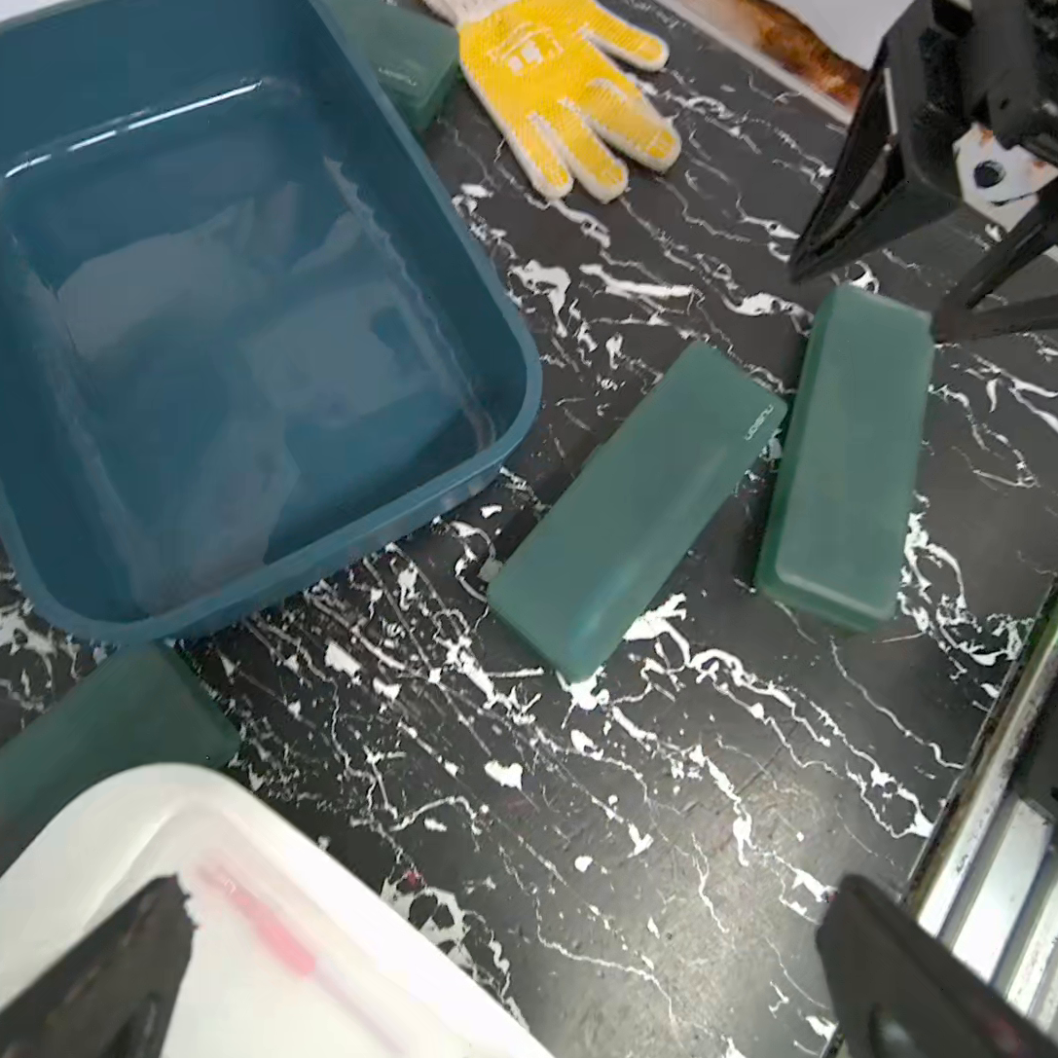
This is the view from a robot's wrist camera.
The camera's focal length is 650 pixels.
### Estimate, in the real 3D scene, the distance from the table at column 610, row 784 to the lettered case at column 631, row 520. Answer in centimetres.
Just about 12.9 centimetres.

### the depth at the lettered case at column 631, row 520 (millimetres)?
That's 352 millimetres.

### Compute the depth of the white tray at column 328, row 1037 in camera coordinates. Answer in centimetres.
The depth is 27.5 centimetres.

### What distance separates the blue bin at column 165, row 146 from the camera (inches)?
Its depth is about 16.7 inches.

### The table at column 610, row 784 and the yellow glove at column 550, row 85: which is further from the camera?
The yellow glove is deeper.

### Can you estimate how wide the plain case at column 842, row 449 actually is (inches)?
3.0 inches, roughly.

